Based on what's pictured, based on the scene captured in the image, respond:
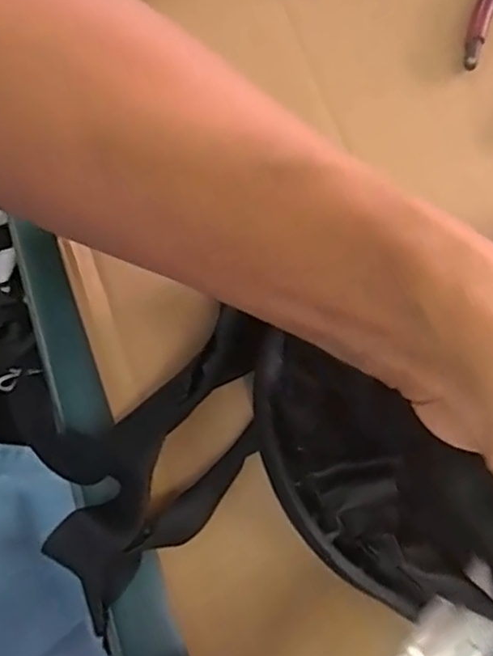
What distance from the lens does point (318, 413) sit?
18.6 cm

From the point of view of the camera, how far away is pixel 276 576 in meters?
0.239

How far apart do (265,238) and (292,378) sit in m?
0.063

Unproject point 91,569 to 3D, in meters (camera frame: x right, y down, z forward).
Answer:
(-0.056, 0.089, 0.241)

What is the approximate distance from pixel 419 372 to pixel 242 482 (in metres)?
0.118

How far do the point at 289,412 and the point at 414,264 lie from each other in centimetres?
7.3

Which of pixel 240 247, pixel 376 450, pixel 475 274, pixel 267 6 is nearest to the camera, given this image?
pixel 475 274

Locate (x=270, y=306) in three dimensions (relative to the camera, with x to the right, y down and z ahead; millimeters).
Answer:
(7, -6, 164)

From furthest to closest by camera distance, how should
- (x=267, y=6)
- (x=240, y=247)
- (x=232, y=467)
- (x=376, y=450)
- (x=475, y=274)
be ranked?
(x=267, y=6)
(x=232, y=467)
(x=376, y=450)
(x=240, y=247)
(x=475, y=274)

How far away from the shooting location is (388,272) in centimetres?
13.7

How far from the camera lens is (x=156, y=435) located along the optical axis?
234 mm

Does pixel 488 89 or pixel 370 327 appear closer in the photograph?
pixel 370 327

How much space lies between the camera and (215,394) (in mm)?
245

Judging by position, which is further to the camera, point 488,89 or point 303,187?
point 488,89

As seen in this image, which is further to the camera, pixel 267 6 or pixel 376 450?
pixel 267 6

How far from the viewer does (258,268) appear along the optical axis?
15.4 centimetres

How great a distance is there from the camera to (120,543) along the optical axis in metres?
0.229

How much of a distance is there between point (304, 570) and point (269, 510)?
2.6cm

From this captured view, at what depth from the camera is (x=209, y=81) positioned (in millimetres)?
150

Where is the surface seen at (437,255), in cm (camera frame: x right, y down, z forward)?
(4.4, -1.7, 13.1)

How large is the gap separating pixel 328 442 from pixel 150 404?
83 millimetres

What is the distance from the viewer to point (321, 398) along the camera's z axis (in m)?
0.189

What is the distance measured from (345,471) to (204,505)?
7.4 centimetres
